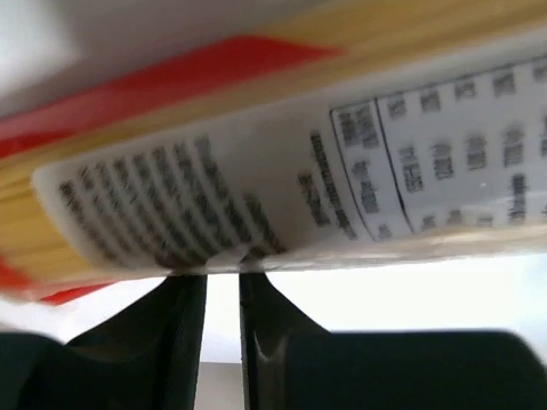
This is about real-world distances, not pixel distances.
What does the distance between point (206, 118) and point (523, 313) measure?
8.89 inches

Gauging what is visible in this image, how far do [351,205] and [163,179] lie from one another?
0.03m

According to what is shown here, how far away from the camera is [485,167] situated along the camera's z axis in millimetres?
64

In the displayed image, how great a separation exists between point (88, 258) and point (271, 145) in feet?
0.18

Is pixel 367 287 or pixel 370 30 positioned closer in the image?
pixel 370 30

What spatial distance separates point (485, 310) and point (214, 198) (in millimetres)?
202

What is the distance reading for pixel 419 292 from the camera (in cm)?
21.6

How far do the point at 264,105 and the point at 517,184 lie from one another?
3.8 cm

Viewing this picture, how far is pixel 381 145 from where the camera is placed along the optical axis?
65mm

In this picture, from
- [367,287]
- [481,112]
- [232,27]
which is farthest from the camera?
[367,287]

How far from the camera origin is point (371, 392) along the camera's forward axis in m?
0.03

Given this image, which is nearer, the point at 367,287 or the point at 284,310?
the point at 284,310

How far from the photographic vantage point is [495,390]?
0.03 m

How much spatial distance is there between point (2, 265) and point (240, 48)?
85 millimetres

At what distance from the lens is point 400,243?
78 millimetres

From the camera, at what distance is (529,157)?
6.2 cm

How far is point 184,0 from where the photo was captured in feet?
0.25

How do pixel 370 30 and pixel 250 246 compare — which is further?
pixel 250 246

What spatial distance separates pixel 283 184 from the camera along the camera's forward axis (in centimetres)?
7.3

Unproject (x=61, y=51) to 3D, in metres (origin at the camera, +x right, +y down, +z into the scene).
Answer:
(-0.044, -0.032, 0.089)

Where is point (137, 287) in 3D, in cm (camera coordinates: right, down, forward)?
(-7.1, 4.3, 23.0)

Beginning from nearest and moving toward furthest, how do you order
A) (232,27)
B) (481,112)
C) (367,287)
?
(481,112)
(232,27)
(367,287)

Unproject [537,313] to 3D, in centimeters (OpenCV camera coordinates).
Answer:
(13.3, 5.5, 23.5)
